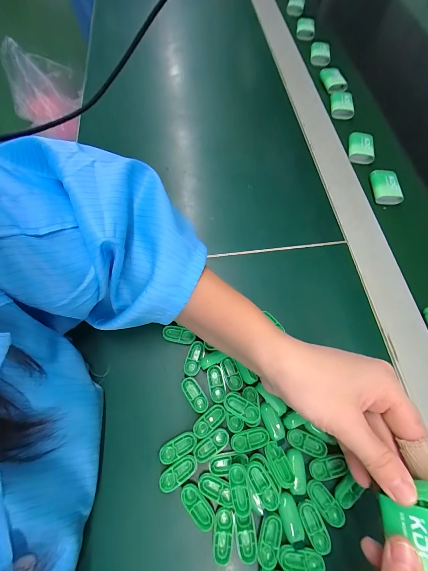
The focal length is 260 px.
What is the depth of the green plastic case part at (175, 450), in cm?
23.9
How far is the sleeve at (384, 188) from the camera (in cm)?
36.3
